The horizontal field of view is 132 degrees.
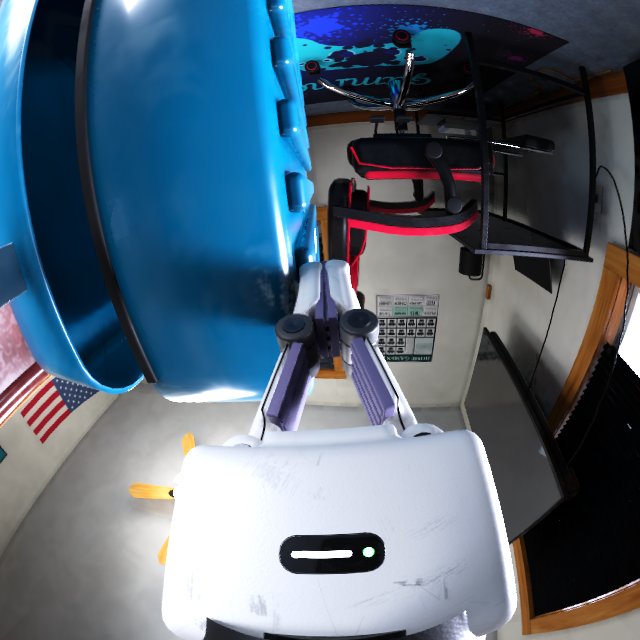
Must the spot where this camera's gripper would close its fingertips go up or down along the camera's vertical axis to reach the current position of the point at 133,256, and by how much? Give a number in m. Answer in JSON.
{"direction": "up", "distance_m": 0.020}

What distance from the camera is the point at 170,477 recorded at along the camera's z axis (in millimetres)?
1998

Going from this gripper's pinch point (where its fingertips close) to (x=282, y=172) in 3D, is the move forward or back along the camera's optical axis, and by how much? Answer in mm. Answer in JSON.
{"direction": "back", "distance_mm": 17}

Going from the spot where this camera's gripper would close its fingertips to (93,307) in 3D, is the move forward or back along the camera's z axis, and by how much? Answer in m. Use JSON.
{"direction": "forward", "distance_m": 0.139}

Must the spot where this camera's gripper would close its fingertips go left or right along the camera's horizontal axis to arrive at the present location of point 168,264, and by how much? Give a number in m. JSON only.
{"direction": "left", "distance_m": 0.076}

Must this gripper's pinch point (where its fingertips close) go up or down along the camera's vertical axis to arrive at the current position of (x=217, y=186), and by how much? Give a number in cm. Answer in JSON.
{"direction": "up", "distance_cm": 4.5}

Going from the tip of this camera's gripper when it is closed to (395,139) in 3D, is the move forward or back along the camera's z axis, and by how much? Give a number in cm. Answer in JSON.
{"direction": "forward", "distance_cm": 58.8}

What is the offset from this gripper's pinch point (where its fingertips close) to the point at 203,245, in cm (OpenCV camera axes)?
(-5.6, -2.2, -2.1)

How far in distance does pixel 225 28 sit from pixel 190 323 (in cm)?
14.7

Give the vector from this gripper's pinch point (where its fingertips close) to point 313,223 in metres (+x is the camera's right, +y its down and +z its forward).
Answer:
(-0.009, -0.076, 0.106)

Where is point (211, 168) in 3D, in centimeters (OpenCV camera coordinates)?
(-4.6, -6.4, 9.9)

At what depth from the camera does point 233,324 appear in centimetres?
13.4

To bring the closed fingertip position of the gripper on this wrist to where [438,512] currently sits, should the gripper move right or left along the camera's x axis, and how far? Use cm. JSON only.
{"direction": "right", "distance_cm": 1.9}

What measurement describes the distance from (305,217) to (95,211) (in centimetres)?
21.4

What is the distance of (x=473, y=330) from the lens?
2.12 meters

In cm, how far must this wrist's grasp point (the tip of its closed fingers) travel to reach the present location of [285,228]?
3.9

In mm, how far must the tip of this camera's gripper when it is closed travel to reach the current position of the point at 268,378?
57

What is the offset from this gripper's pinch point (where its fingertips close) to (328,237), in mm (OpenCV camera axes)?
(27, -280, 813)

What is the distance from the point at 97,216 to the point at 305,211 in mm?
228

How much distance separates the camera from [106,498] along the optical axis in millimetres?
1665
